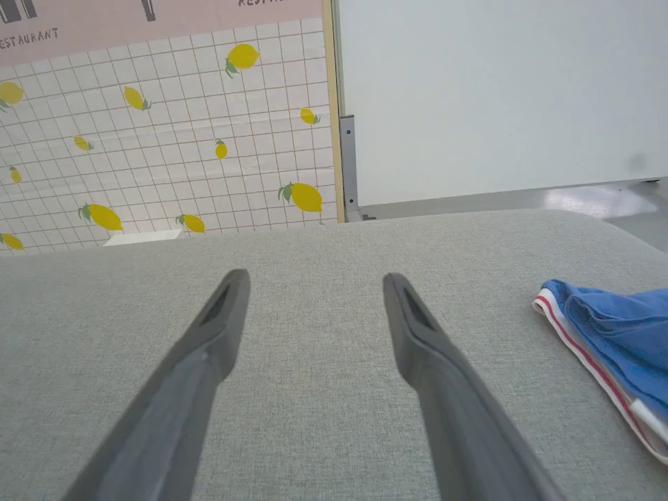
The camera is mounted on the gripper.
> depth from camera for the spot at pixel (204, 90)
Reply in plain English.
The camera is 0.800 m from the spot at pixel (204, 90).
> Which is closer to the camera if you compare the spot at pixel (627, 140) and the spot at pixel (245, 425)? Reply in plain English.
Should be the spot at pixel (245, 425).
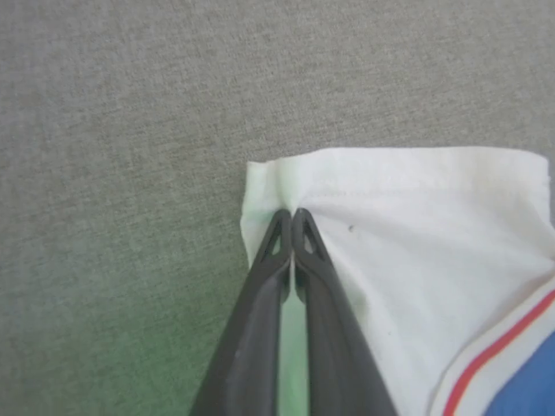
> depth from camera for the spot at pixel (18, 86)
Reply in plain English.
The camera is 0.093 m from the spot at pixel (18, 86).
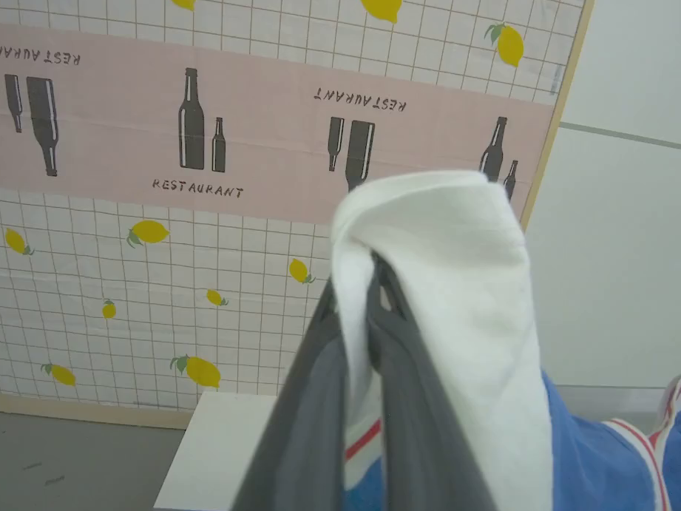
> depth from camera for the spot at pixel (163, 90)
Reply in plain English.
The camera is 0.641 m from the spot at pixel (163, 90).
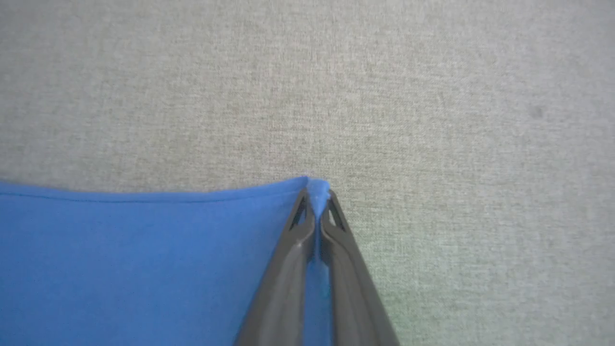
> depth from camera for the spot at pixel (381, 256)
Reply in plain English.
The camera is 0.106 m from the spot at pixel (381, 256).
